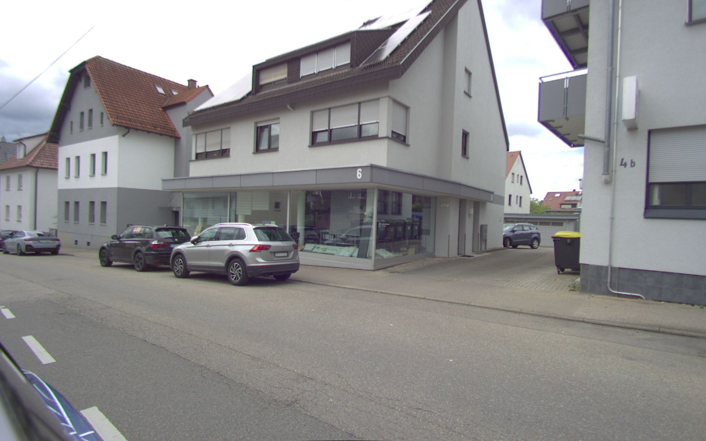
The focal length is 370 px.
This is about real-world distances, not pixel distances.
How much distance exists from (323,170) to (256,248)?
422 centimetres

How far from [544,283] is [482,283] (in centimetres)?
176

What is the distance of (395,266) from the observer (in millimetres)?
13311

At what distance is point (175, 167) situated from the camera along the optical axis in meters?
26.4

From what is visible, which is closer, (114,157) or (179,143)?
(114,157)

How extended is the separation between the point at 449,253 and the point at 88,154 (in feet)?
83.6

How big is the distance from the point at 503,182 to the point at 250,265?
1791 centimetres

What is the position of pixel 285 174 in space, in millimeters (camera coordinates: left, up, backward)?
(2278, 1621, -13538)

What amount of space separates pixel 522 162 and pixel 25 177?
54234 mm

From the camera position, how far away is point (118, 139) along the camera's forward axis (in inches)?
925

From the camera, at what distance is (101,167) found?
24779 mm

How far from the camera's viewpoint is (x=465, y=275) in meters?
11.4

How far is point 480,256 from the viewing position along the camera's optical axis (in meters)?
17.3

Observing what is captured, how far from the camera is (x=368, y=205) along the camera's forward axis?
13050mm

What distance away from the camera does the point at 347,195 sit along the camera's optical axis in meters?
13.5

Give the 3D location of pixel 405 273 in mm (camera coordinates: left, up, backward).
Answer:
(-1895, -1743, -12063)

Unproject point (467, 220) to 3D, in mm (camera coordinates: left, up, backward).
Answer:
(-5705, -54, -17478)

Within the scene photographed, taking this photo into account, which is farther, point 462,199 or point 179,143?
point 179,143

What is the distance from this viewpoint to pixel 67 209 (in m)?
28.3

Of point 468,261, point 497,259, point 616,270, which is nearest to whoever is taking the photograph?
point 616,270

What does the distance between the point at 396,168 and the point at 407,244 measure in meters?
5.93

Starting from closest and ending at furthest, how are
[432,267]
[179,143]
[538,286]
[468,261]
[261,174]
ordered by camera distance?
1. [538,286]
2. [432,267]
3. [261,174]
4. [468,261]
5. [179,143]

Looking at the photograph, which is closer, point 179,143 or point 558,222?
point 179,143
